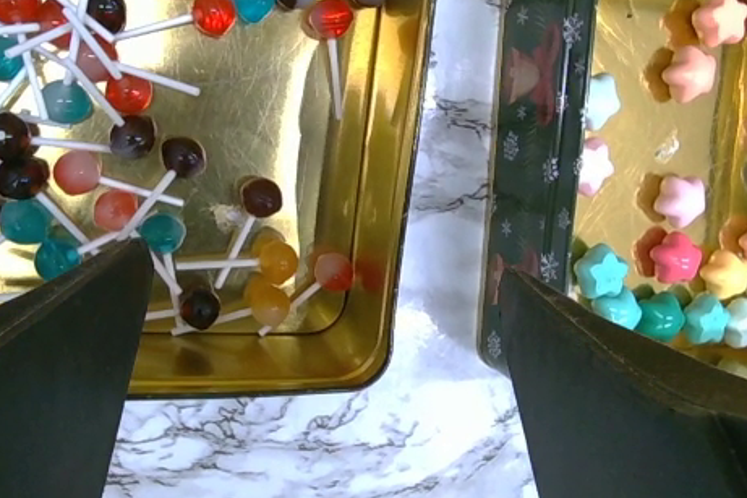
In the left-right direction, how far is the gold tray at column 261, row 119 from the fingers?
left: 2.4cm
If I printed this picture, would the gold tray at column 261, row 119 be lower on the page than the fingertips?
no
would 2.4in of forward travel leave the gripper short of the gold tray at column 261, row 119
yes
